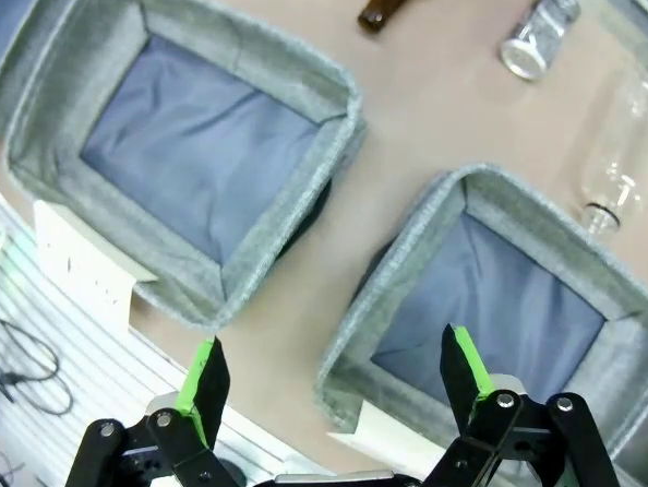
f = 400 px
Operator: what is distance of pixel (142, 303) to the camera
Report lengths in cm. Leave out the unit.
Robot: 37.3
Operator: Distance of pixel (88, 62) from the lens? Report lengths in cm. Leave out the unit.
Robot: 32.4
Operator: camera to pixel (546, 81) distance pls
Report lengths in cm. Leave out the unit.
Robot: 35.0
